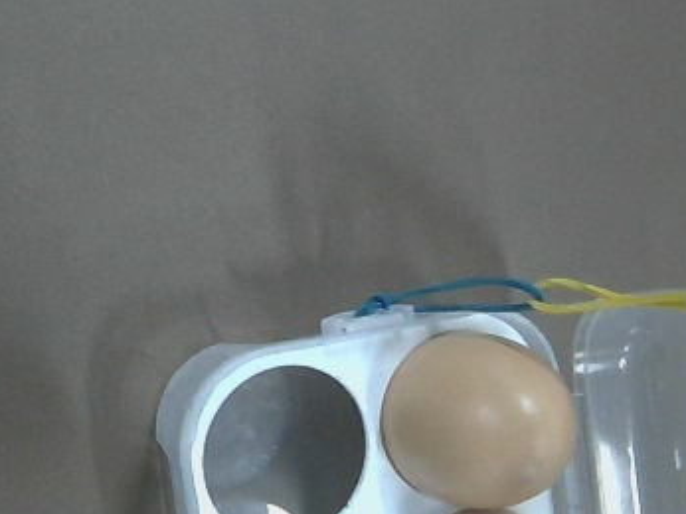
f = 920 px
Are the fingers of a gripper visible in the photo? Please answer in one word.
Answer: No
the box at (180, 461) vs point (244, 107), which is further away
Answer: Point (244, 107).
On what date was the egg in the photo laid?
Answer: The photo does not show when the egg was laid, so this cannot be determined.
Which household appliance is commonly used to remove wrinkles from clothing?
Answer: A clothes iron
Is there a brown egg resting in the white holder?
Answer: Yes, a brown egg is resting in the white holder.
